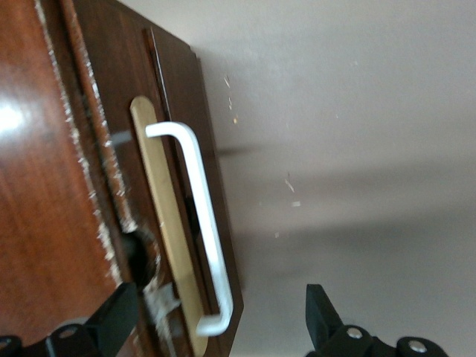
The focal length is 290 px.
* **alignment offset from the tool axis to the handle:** left by 0.4 inches, down by 2.1 inches
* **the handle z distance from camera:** 8.7 inches
